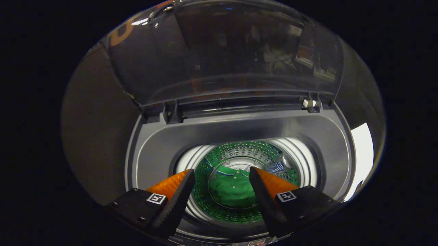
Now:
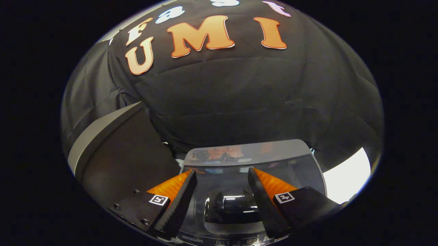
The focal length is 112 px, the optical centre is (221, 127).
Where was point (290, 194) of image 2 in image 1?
on the gripper
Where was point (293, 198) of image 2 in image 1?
on the gripper
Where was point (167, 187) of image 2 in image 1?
on the gripper
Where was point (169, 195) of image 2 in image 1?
on the gripper
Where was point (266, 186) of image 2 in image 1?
on the gripper
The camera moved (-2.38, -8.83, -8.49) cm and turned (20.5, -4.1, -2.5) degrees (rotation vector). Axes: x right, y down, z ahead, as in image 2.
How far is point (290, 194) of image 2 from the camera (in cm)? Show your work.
Match in image 1: it moves with the camera, so can't triangulate
Estimated depth ≈ 6.4 cm
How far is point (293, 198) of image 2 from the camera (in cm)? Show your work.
Match in image 1: it moves with the camera, so can't triangulate
Estimated depth ≈ 5.8 cm
